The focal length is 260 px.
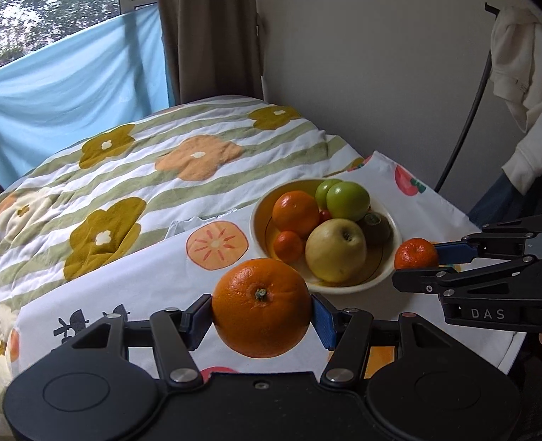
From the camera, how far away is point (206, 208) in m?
0.672

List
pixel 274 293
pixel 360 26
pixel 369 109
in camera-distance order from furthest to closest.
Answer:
pixel 369 109, pixel 360 26, pixel 274 293

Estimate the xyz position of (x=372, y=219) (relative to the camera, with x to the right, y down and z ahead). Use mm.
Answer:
(133, -3, 328)

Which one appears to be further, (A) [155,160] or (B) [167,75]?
(B) [167,75]

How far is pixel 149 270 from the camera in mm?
319

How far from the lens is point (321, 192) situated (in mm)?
367

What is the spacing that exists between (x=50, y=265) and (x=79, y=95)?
104.0 centimetres

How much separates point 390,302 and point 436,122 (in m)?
0.725

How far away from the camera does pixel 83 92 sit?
1040mm

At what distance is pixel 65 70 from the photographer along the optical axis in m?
0.894

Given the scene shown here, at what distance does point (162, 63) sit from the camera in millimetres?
1218

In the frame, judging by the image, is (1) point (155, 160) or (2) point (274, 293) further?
(1) point (155, 160)

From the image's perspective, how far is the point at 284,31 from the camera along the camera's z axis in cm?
107.0

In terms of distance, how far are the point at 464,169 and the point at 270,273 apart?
2.882 ft

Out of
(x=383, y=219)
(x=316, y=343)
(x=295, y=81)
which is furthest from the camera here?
(x=295, y=81)

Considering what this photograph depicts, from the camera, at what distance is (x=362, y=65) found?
2.782ft

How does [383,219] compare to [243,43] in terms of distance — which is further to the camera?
[243,43]

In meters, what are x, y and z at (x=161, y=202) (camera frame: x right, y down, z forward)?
(-0.299, -0.053, 0.681)

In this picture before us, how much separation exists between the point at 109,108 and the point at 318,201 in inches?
55.59

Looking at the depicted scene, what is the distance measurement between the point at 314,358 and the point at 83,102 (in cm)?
156.7

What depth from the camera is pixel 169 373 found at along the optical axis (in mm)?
58

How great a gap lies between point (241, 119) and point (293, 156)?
37.1cm

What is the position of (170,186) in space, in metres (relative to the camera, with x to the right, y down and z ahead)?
(-0.294, -0.102, 0.732)
